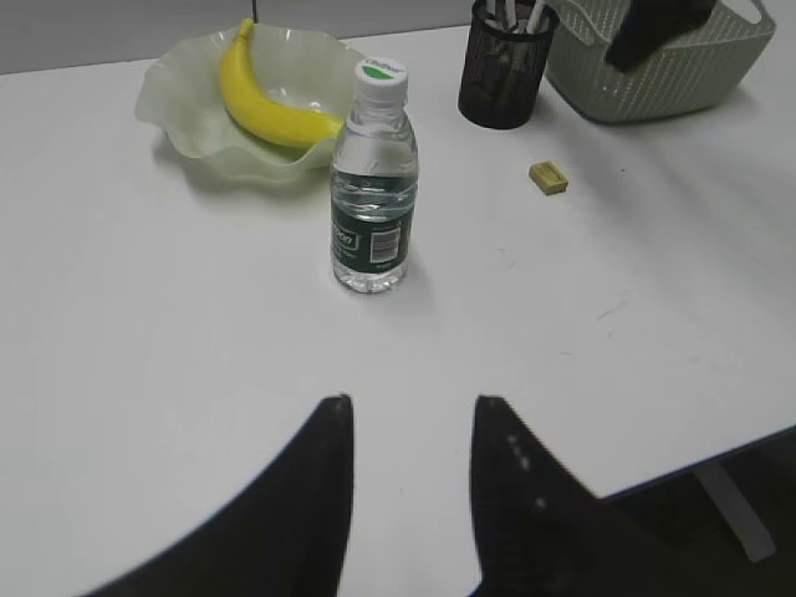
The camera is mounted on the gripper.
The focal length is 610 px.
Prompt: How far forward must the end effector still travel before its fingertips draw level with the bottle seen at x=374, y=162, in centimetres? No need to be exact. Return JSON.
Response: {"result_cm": 28}

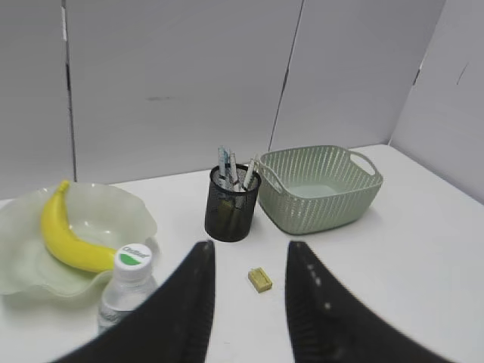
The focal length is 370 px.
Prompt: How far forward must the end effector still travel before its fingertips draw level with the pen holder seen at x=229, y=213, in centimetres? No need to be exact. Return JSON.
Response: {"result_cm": 40}

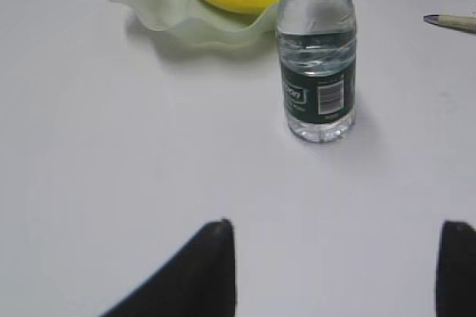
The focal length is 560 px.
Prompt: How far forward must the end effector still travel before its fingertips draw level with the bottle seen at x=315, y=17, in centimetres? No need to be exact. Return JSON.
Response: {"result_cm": 27}

